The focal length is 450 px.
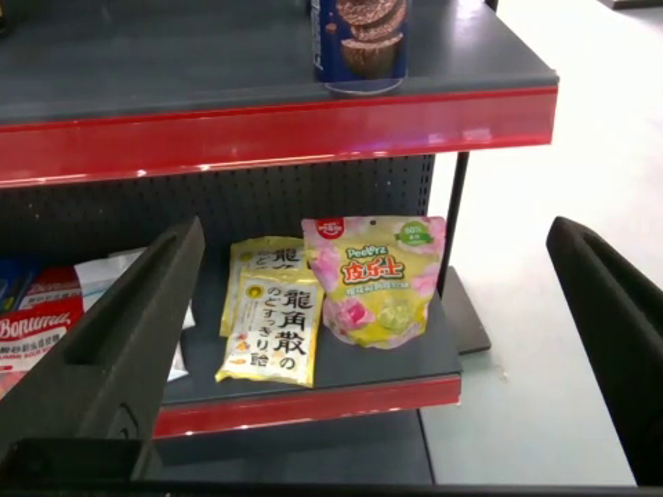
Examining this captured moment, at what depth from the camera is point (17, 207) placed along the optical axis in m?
0.722

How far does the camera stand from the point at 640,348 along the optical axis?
0.086 m

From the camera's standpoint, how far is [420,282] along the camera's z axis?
23.68 inches

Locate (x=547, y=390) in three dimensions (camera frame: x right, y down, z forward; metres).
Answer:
(0.572, 0.374, 1.190)

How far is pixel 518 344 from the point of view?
4.196ft

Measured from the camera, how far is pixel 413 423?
971 mm

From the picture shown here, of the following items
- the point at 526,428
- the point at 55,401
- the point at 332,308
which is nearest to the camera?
the point at 55,401

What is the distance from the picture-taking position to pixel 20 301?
2.364 feet

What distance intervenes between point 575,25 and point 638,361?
310.8cm

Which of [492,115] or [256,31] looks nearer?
[492,115]

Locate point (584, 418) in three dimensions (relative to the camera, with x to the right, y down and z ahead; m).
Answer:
(0.643, 0.433, 1.140)

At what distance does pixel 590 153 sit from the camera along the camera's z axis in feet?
6.103

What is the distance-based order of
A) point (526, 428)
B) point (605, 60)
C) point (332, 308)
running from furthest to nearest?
point (605, 60)
point (526, 428)
point (332, 308)

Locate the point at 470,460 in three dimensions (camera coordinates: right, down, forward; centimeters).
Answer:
(33.2, 50.5, 107.7)

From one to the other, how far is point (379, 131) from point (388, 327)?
1.254ft

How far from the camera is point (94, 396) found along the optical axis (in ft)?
0.238

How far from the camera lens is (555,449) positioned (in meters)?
1.095

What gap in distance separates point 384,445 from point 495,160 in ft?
4.287

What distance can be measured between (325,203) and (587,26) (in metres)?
2.594

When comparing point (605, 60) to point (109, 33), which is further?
point (605, 60)

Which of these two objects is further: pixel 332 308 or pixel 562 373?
pixel 562 373

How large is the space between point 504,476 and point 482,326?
0.395 meters

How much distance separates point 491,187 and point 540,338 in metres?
0.676
